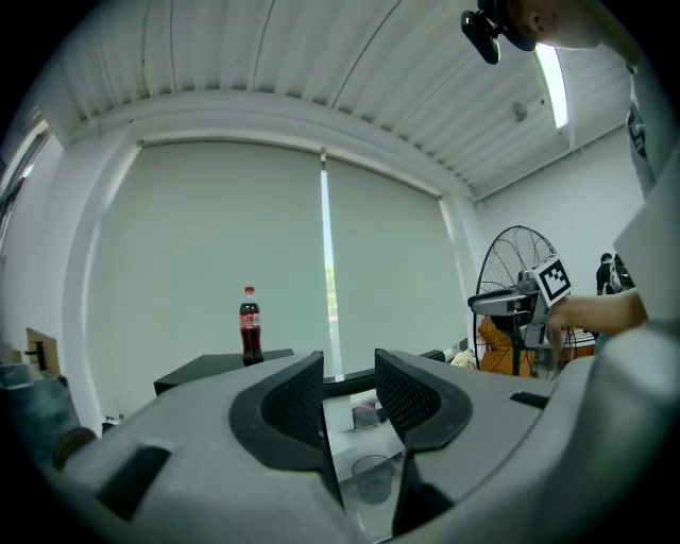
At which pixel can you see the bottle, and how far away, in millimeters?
(250, 326), 416 millimeters

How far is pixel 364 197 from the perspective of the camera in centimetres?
137.7

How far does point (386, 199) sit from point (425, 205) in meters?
0.685

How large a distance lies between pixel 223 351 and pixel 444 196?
286.9 cm

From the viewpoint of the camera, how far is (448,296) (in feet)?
5.283

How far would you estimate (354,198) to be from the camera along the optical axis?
1321 mm

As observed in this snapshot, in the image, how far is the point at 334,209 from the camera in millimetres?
1203

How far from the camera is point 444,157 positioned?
1.664 m

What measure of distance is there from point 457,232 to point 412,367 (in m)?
2.362

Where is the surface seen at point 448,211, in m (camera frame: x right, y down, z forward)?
(1.439, -0.832, 1.935)

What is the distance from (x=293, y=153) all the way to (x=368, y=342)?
1.643 m

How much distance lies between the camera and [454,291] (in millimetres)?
1683

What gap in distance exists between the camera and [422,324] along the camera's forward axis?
133.6 centimetres

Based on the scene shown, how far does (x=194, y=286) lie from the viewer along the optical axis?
2.314ft

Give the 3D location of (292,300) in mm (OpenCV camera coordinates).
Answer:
(-316, 172, 938)

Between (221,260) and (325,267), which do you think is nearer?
(221,260)

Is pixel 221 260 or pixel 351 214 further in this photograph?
pixel 351 214

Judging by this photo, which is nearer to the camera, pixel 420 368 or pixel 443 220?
pixel 420 368
